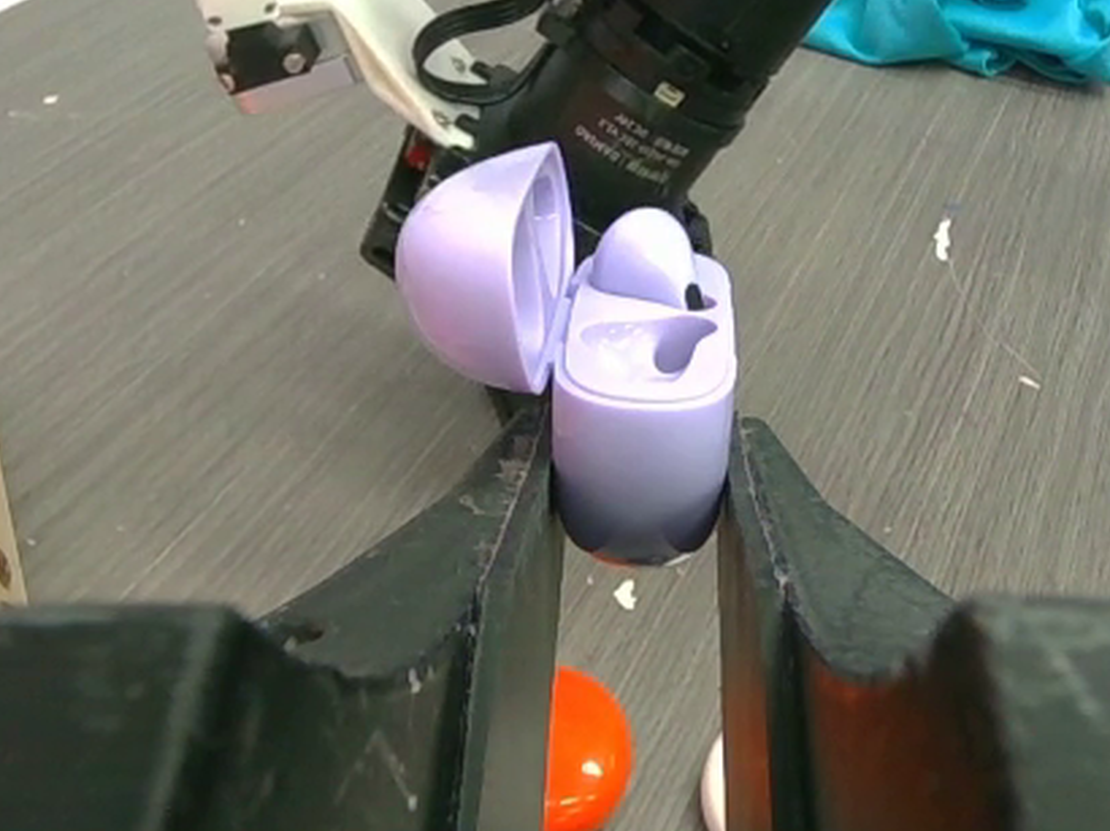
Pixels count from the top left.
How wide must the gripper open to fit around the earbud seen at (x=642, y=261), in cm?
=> 1.3 centimeters
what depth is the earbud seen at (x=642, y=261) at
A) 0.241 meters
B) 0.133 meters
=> B
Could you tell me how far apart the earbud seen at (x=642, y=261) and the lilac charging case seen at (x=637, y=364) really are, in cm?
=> 2.0 centimeters
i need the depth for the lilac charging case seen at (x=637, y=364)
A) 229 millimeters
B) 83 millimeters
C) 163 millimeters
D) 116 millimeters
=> D
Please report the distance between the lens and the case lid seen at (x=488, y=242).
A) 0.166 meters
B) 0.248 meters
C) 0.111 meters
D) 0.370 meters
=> C
